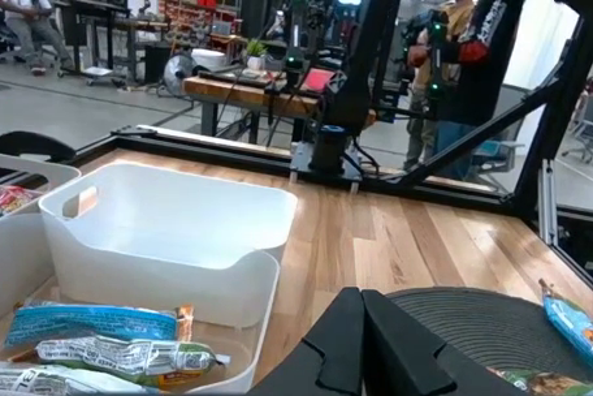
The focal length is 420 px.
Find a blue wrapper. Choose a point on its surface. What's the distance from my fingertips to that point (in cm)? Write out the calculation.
Where the fingertips would meet: at (367, 312), depth ≈ 11.0 cm
Blue wrapper: at (46, 321), depth ≈ 28.6 cm
Ahead = object depth - fingertip depth = 28.6 - 11.0 = 17.6 cm
Right of the fingertips ≈ -20.4 cm
Down from the fingertips ≈ 3.7 cm
Straight-line distance = √(ahead² + right² + down²) = √(17.6² + (-20.4)² + 3.7²) = 27.2 cm
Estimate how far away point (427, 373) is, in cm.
6.3
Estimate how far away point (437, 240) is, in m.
0.581
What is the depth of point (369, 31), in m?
0.622
